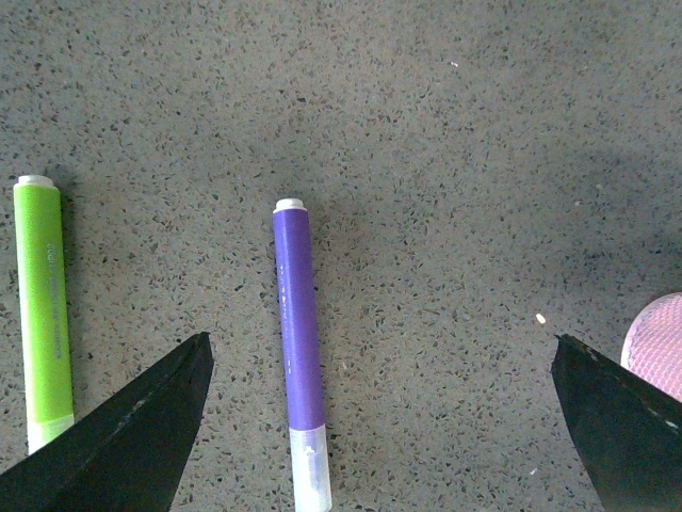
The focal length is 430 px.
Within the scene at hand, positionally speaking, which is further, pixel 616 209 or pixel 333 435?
pixel 616 209

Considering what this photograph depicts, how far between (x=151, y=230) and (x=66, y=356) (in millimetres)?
60

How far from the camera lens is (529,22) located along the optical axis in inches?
9.04

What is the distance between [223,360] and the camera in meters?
0.181

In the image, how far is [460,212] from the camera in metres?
0.208

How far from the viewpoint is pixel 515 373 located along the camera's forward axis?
200 mm

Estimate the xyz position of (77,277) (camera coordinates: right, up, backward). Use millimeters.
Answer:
(-110, -6, -176)

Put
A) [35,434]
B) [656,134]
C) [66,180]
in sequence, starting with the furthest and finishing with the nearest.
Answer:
1. [656,134]
2. [66,180]
3. [35,434]

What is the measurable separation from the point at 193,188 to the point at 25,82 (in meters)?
0.086

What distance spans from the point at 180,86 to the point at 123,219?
0.066 m

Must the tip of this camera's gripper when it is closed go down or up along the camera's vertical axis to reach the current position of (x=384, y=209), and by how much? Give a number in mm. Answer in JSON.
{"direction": "up", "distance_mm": 46}

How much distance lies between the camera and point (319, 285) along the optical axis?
0.192m

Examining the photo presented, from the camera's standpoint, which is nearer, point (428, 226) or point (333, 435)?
point (333, 435)

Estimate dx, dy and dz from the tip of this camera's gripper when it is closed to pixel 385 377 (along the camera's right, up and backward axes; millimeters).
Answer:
(11, -30, -90)

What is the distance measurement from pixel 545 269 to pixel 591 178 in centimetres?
5.8

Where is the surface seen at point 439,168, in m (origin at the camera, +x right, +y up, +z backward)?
(0.049, 0.046, -0.209)

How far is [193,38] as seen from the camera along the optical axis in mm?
199

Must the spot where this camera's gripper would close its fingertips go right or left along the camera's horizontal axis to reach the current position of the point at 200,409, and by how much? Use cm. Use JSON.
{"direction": "left", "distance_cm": 4.0}

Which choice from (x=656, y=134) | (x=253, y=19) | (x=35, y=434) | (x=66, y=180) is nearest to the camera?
(x=35, y=434)

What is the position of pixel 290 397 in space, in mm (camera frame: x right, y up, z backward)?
(-21, -56, -175)

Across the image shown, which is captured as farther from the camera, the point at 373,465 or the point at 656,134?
the point at 656,134

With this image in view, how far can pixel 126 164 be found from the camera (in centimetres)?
18.6

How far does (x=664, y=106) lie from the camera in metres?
0.236

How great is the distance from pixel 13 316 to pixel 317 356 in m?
0.125

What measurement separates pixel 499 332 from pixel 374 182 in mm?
93

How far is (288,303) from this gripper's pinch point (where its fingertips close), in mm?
83

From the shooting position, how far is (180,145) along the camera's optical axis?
191 millimetres
